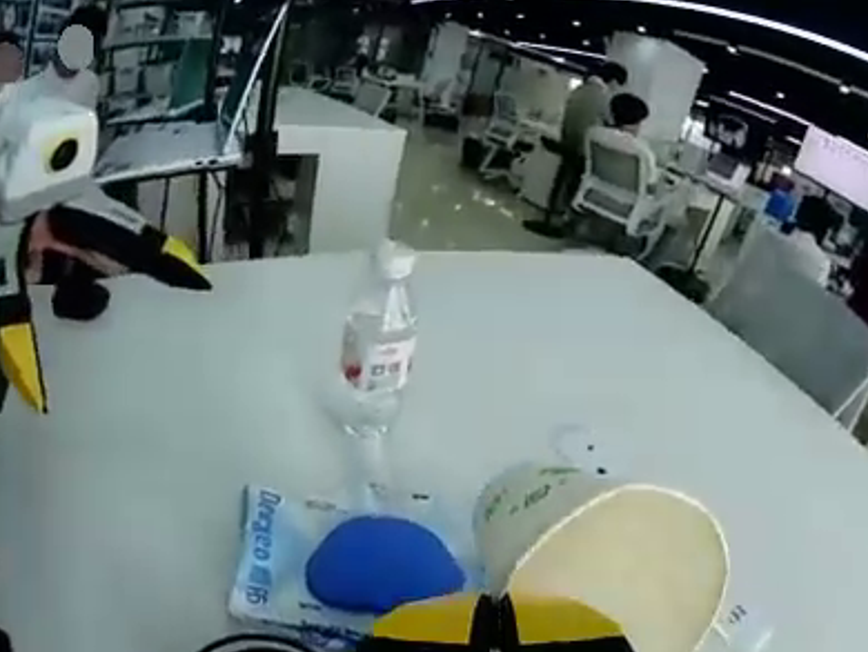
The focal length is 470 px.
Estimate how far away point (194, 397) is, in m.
0.410
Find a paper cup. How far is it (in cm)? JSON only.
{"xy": [630, 550], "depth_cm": 12.2}
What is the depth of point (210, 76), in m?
1.261
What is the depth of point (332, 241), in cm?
216.1
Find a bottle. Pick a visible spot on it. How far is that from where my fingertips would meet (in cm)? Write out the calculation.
Where the fingertips would meet: at (522, 577), depth ≈ 12.8 cm
Bottle: at (379, 341), depth ≈ 36.3 cm
Ahead = object depth - fingertip depth = 36.3 - 12.8 = 23.5 cm
Right of the fingertips ≈ -9.2 cm
Down from the fingertips ≈ -8.9 cm
Distance = √(ahead² + right² + down²) = √(23.5² + (-9.2)² + (-8.9)²) = 26.8 cm
